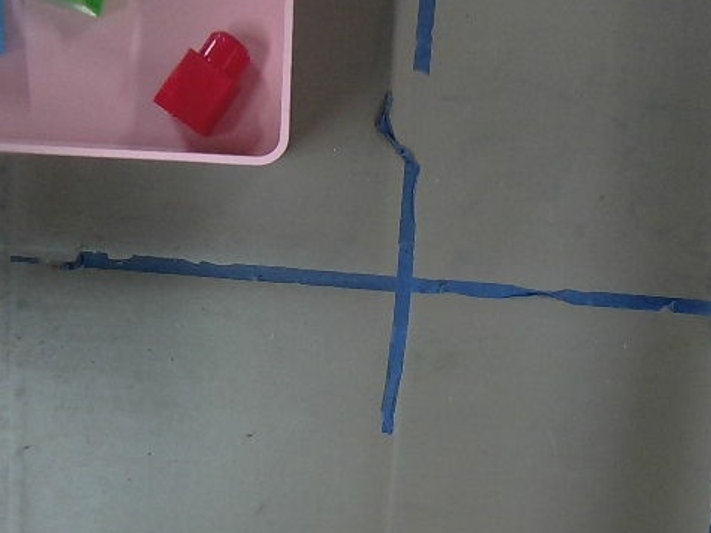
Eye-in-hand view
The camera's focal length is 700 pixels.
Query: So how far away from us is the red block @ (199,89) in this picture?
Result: Roughly 0.396 m
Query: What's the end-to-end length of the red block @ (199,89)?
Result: Roughly 0.057 m
